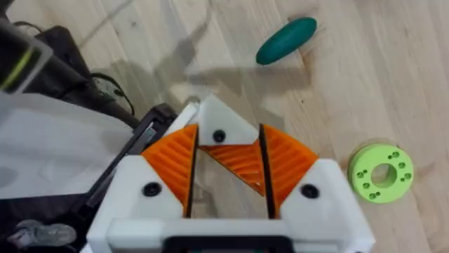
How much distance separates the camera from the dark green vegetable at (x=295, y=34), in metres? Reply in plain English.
The z-distance from the camera to the dark green vegetable at (x=295, y=34) is 0.331 metres.

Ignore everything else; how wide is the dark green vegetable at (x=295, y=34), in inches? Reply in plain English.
The real width of the dark green vegetable at (x=295, y=34) is roughly 1.3 inches.

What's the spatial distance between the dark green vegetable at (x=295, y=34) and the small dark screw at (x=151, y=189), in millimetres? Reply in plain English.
The real-world distance between the dark green vegetable at (x=295, y=34) and the small dark screw at (x=151, y=189) is approximately 284 millimetres.

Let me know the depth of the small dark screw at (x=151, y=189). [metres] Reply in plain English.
Measured from the camera, the small dark screw at (x=151, y=189) is 0.121 metres away.

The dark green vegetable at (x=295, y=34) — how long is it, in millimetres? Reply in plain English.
The longest visible dimension of the dark green vegetable at (x=295, y=34) is 90 millimetres.

